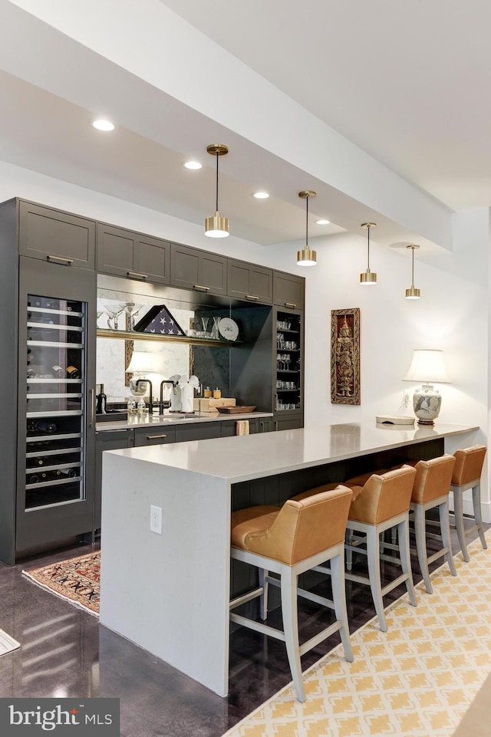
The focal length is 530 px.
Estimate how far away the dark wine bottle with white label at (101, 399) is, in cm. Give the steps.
Edge pixels: (101, 383), (101, 415)
Physical span ≈ 26.6 cm
Span in pixels = 415 - 383 = 32 px
Depth = focal length · physical span / span in pixels = 530 · 26.6 / 32 = 440.6 cm
